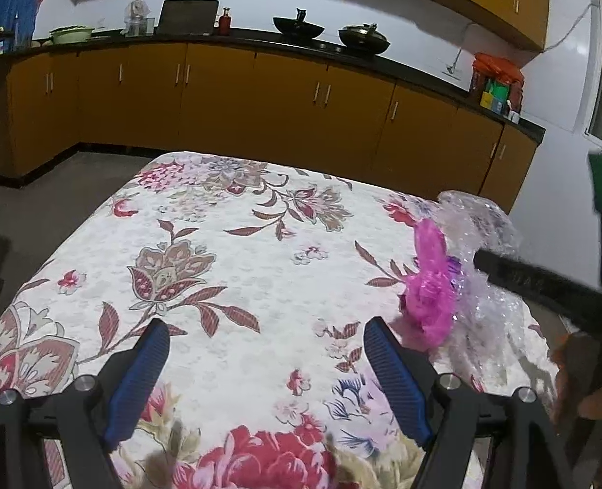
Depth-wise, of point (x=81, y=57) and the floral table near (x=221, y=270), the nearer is the floral table near (x=221, y=270).
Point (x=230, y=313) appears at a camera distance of 0.217 metres.
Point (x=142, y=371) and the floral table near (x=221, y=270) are 0.176 metres apart.
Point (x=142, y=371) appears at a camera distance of 0.080 metres.
